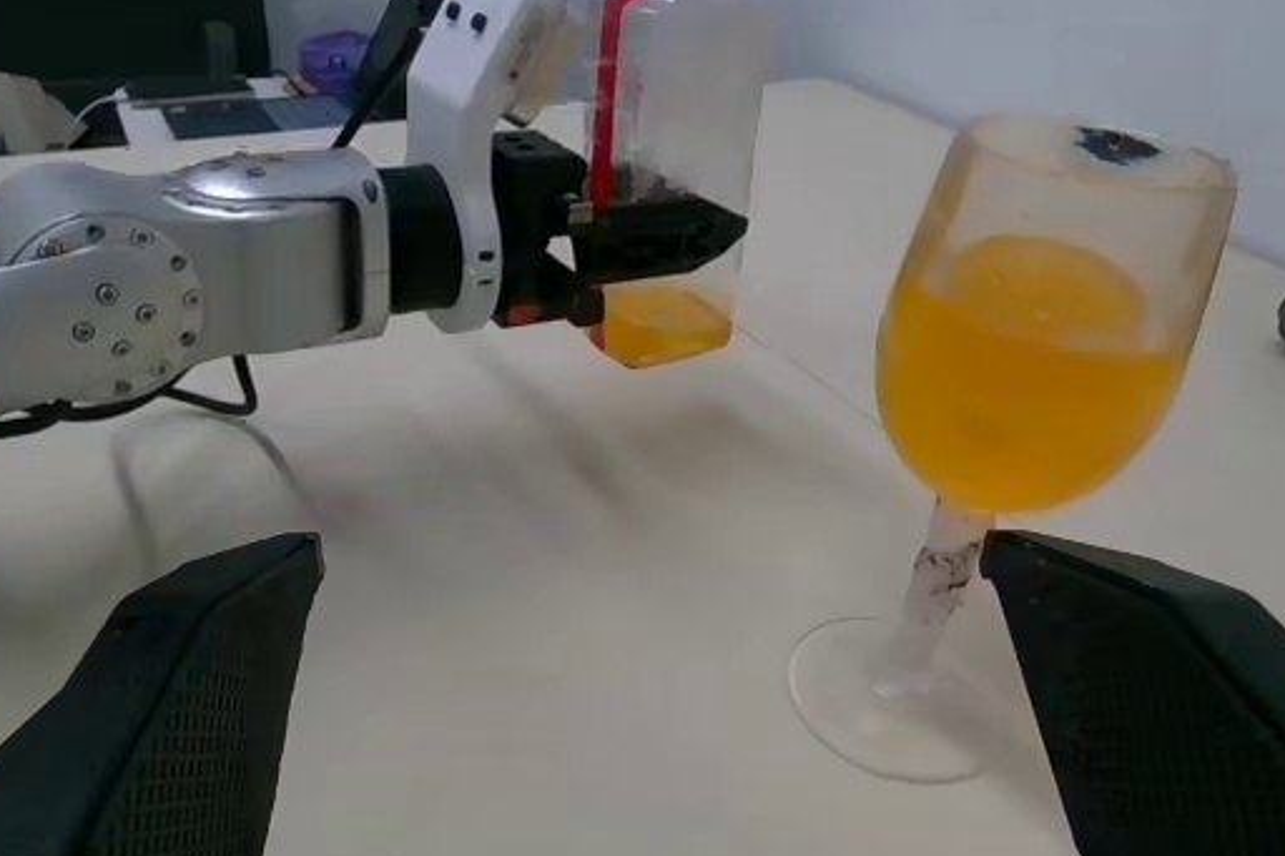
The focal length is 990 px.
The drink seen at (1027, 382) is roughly 72 millimetres across.
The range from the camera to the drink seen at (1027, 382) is 224 millimetres.
